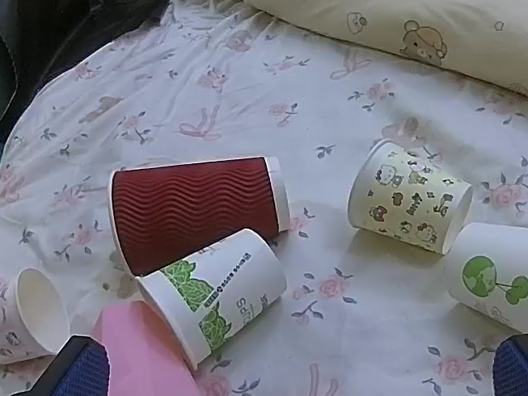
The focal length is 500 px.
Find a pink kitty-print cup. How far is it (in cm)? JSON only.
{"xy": [14, 316], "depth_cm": 31.2}
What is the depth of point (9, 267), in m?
0.423
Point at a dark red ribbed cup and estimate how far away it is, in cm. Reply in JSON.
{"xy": [196, 215], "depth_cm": 35.7}
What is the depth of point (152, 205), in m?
0.351
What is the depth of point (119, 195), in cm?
34.8
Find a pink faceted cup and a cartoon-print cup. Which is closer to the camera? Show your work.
Pink faceted cup: at (151, 393), depth ≈ 24.4 cm
Cartoon-print cup: at (410, 195), depth ≈ 32.7 cm
Comparison: 24.4 < 32.7
Closer to the camera: pink faceted cup
